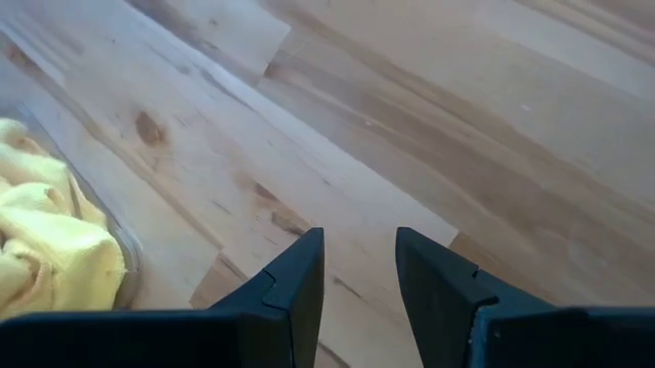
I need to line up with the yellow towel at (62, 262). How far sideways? Left 15.7 cm.
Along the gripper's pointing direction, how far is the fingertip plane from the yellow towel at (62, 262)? Approximately 5.6 cm.
